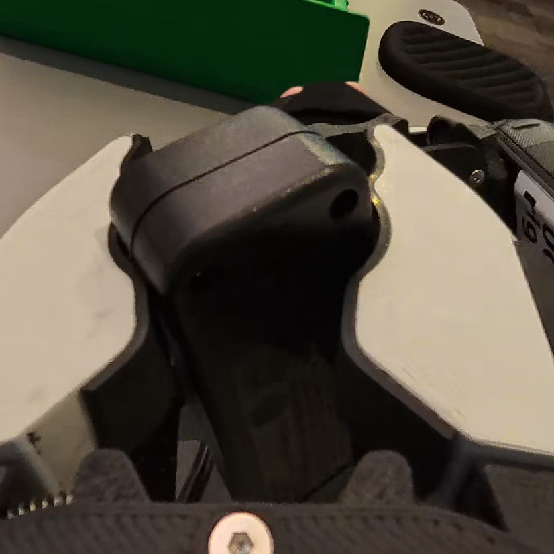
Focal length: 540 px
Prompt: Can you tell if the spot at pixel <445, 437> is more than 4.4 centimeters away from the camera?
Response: yes

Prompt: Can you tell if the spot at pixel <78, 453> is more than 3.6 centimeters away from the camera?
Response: yes

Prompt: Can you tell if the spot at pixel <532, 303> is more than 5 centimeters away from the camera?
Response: yes

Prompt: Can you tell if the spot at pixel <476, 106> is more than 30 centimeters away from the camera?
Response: yes

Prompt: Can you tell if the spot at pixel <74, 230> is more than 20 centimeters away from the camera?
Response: no

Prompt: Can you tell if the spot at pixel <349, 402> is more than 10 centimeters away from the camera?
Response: no

